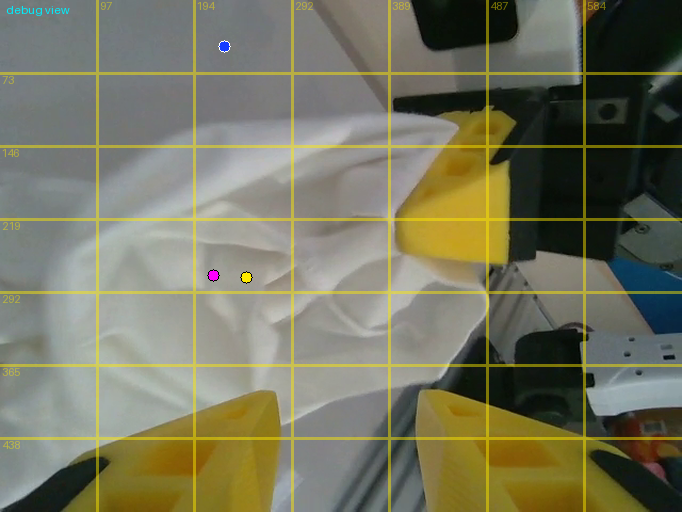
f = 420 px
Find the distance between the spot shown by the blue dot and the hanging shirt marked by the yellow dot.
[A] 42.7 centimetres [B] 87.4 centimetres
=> [A] 42.7 centimetres
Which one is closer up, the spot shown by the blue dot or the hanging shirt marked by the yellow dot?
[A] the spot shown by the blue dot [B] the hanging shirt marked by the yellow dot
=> [B] the hanging shirt marked by the yellow dot
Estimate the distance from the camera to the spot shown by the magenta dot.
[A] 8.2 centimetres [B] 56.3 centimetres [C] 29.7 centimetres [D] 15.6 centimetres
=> [D] 15.6 centimetres
